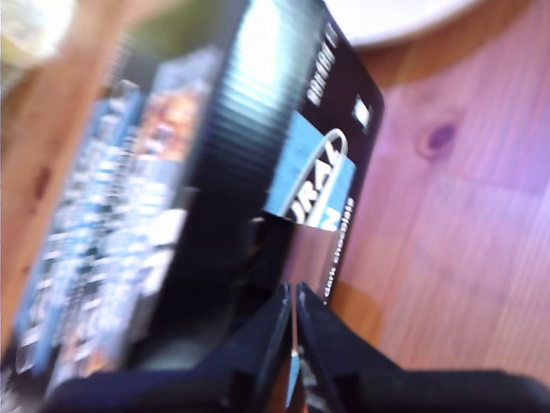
Q1. Does pixel (142, 195) lie farther from the camera than pixel (326, 147)?
(1) No
(2) Yes
A1. (1) No

Q2. Say which is more distant from the camera: pixel (428, 221) or pixel (148, 164).
(1) pixel (148, 164)
(2) pixel (428, 221)
A2. (2) pixel (428, 221)

Q3. Pixel (142, 195) from pixel (428, 221), distance?
(1) 145 mm
(2) 331 mm
(3) 96 mm
(4) 219 mm
A3. (1) 145 mm

Q4. From the camera's point of view, which is nearer: pixel (263, 122) or pixel (333, 130)?
(1) pixel (263, 122)
(2) pixel (333, 130)
A4. (1) pixel (263, 122)

Q5. Compute the depth of pixel (493, 12) in camera coordinates.
(1) 102 mm
(2) 48 mm
(3) 218 mm
(4) 468 mm
A5. (3) 218 mm

Q6. Give me the direct distance from pixel (493, 12) to pixel (148, 164).
(1) 372 mm
(2) 206 mm
(3) 673 mm
A6. (2) 206 mm

Q7. What's the as-the-crow-flies distance from pixel (333, 130) to pixel (326, 147)?
A7. 10 mm.

